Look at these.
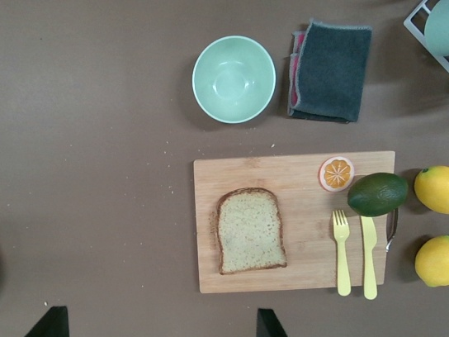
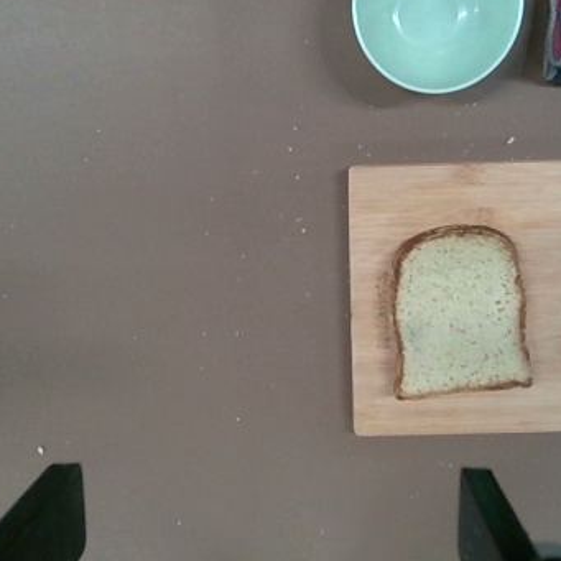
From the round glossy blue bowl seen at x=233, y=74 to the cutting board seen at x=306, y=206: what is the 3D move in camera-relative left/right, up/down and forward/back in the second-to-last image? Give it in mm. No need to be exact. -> 130 millimetres to the right; 204 millimetres down; 44 millimetres forward
